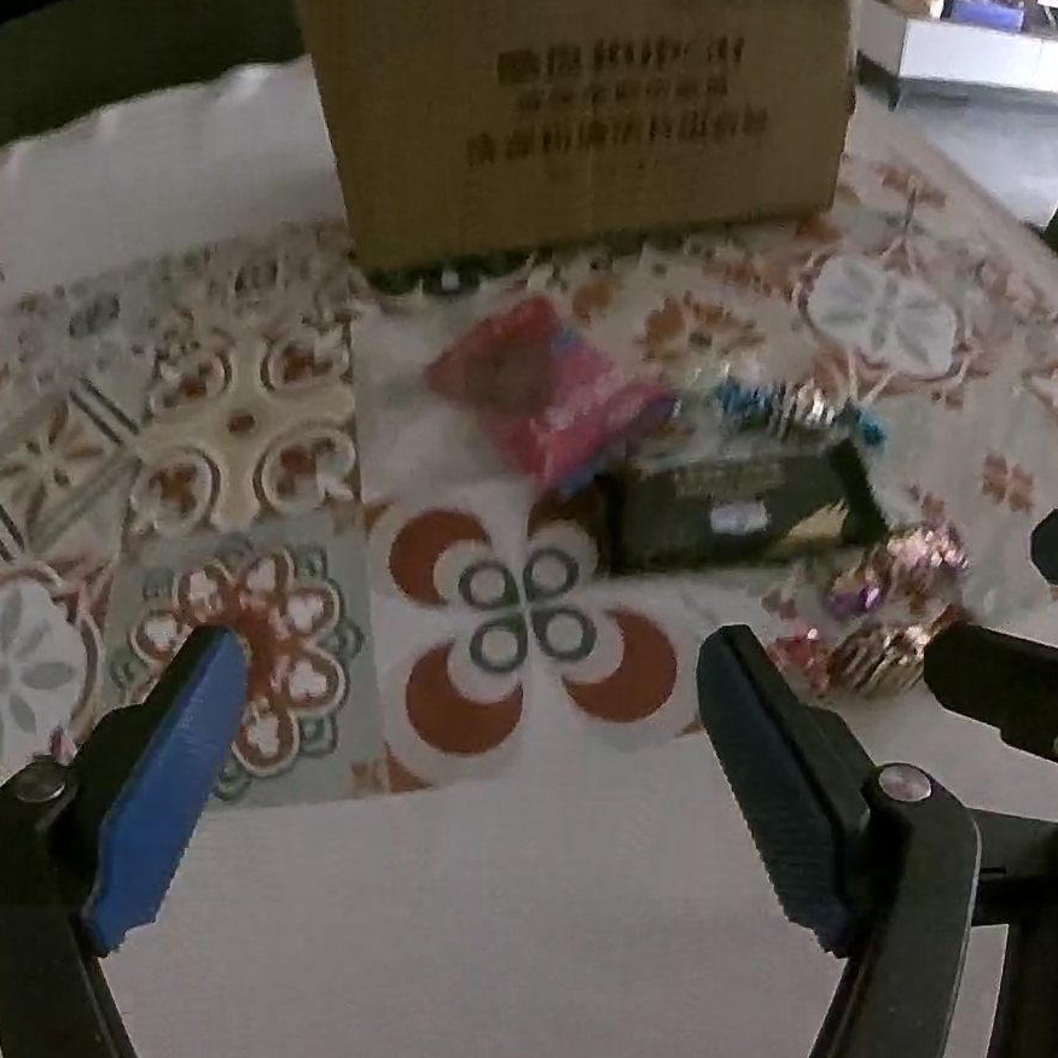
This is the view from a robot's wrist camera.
Would a photo of the red packet at (563, 413) taken from the same distance as one of the cardboard box at (576, 64) show it smaller? Answer in JSON. Answer: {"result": "yes"}
From a fixed spot the same distance from both, which of the red packet at (563, 413) or the cardboard box at (576, 64) would need more zoom to fill the frame? Answer in JSON. Answer: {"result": "the red packet"}
